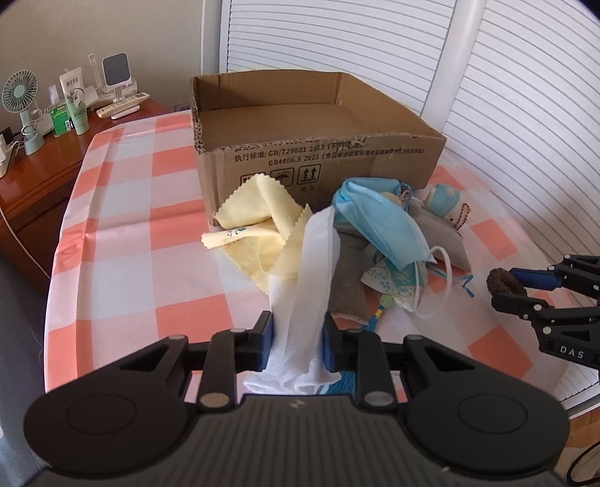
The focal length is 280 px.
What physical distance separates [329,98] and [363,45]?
0.215m

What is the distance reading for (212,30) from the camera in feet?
2.325

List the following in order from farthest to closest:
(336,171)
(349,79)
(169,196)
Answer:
1. (349,79)
2. (169,196)
3. (336,171)

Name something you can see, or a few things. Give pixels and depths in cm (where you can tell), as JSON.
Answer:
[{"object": "checkered tablecloth", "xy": [124, 239], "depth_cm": 21.7}, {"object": "white cloth", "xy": [311, 269]}]

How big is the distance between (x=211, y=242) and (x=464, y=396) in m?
0.204

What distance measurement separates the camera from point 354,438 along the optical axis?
0.045 m

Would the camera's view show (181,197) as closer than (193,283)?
No

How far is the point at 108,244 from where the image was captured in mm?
210

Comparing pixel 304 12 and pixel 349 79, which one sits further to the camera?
pixel 304 12

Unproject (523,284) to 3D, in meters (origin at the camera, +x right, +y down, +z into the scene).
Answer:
(0.215, 0.033, 0.201)

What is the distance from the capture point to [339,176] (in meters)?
0.243

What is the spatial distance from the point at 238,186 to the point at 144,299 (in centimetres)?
11.3

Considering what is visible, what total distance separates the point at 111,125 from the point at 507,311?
0.732m

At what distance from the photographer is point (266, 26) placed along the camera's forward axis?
0.610 metres

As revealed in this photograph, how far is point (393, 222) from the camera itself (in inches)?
7.40

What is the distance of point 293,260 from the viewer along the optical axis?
5.79 inches

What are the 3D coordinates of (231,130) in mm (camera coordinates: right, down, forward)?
(-86, -156, 333)

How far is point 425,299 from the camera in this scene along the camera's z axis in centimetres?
21.6
